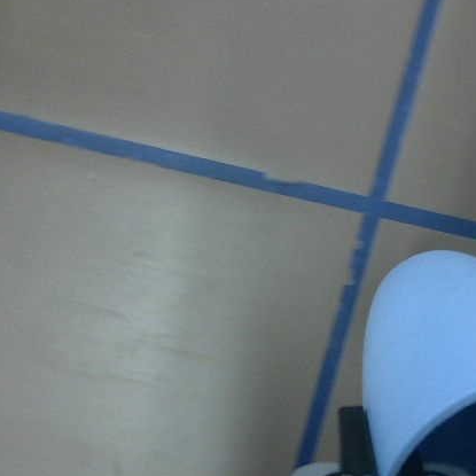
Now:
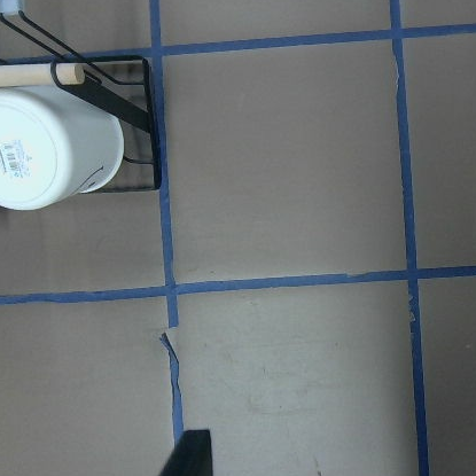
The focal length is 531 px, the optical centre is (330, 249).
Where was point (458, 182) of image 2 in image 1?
[390, 49]
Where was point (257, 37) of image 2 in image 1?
out of view
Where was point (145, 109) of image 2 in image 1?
out of view
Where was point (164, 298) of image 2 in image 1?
out of view
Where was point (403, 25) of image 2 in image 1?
out of view
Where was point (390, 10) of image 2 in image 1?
out of view
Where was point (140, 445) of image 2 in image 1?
out of view
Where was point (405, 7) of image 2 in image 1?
out of view
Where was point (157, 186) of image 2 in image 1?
out of view
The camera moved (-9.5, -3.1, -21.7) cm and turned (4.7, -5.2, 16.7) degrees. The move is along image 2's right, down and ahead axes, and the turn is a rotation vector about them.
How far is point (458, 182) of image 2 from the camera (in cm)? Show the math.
Same point in image 1: (390, 49)
Lens distortion: small
Corrected for the turn = (390, 49) rotated by (-4.7, 5.2, -16.7) degrees = (383, 80)
Shift in y = 80 - 182 = -102 px
Pixels from centre = 80 - 249 = -169 px
Depth = (focal length * move down - pixels from centre * move ahead) / shift = (531 * (-3.1) - (-169) * (-21.7)) / (-102) = (-1646.1 - 3667.3) / (-102) = -5313.4 / (-102) = 52.1 cm
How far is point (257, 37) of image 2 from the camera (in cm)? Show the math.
Same point in image 1: out of view, so can't triangulate
Estimated depth ~ 52.3 cm
